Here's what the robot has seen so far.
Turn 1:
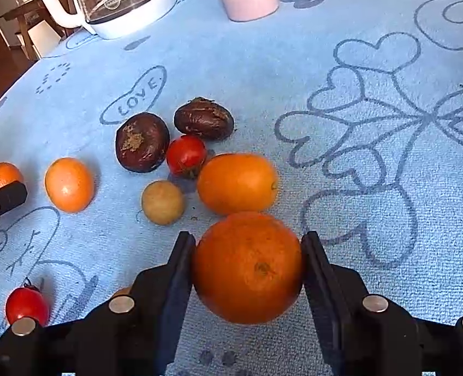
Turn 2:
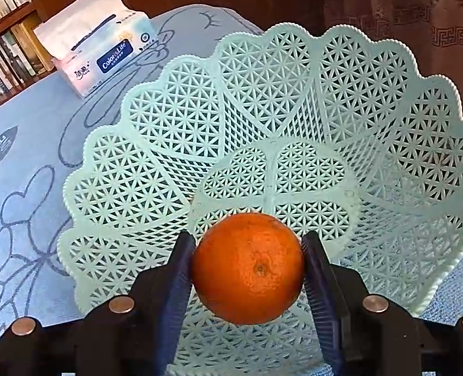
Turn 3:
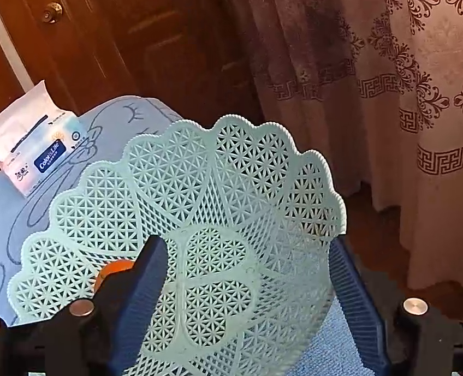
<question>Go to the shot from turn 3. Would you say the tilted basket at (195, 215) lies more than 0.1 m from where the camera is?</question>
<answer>Yes</answer>
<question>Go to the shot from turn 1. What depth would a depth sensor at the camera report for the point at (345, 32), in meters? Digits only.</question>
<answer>0.268</answer>
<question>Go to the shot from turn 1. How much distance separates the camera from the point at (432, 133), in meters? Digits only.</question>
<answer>0.177</answer>
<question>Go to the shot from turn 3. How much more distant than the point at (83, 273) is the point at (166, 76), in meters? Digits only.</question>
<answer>0.902</answer>
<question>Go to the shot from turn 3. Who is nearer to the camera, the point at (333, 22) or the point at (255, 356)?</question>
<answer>point at (255, 356)</answer>
